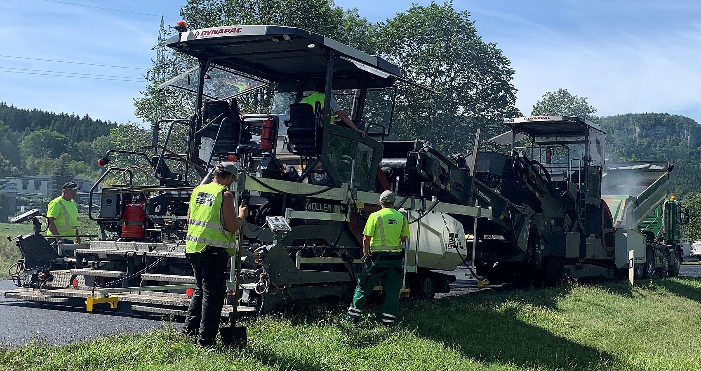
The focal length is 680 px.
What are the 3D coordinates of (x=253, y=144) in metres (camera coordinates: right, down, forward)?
(-1.19, -0.50, 8.31)

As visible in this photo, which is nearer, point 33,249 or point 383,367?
point 383,367

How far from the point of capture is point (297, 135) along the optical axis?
7801 mm

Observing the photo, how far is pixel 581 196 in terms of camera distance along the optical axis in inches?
557

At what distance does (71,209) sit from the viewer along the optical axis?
10430mm

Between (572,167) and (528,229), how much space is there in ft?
8.45

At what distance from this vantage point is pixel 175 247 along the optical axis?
7.56 m

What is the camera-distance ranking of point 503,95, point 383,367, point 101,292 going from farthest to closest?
point 503,95, point 101,292, point 383,367

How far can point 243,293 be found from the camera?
7113mm

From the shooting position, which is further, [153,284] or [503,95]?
[503,95]

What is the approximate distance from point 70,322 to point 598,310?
23.2 feet

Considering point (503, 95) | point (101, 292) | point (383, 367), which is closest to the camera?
point (383, 367)

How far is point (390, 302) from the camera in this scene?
7332 mm

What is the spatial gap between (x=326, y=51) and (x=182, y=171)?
3010 mm

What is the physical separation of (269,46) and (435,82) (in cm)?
2701

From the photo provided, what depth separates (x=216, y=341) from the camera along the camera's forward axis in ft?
18.0

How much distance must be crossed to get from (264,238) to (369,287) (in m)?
1.28

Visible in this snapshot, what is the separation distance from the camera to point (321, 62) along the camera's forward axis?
843cm

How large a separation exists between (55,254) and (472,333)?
233 inches

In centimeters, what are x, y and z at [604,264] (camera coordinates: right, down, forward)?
(582, 180, 1552)

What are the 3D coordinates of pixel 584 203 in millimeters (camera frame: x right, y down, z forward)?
(4950, 388, 14289)

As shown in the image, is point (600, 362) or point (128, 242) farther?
point (128, 242)

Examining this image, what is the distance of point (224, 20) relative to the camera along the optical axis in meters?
28.3
